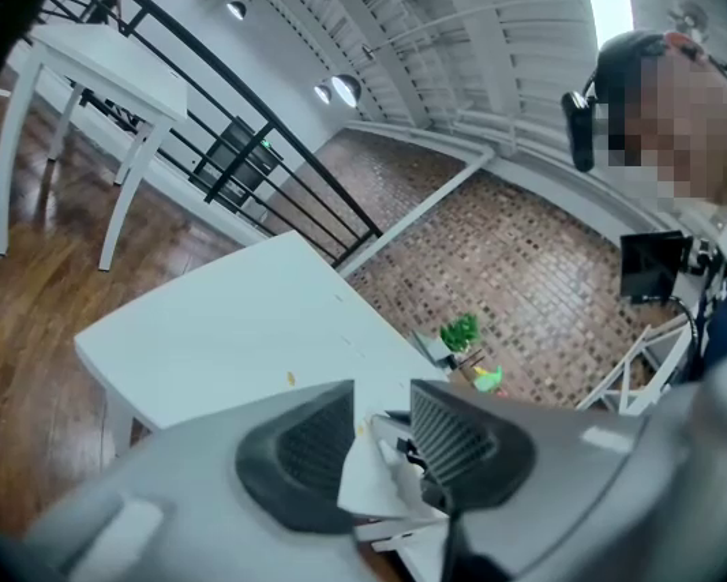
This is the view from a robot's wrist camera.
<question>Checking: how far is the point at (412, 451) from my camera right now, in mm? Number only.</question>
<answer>225</answer>
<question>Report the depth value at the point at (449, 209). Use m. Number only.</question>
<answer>1.857</answer>
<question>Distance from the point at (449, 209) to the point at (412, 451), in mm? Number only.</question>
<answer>2091</answer>
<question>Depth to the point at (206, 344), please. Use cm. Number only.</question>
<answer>17.5</answer>
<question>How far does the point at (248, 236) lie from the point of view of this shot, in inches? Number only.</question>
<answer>66.1</answer>
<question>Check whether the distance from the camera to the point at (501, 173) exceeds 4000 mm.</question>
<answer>No</answer>
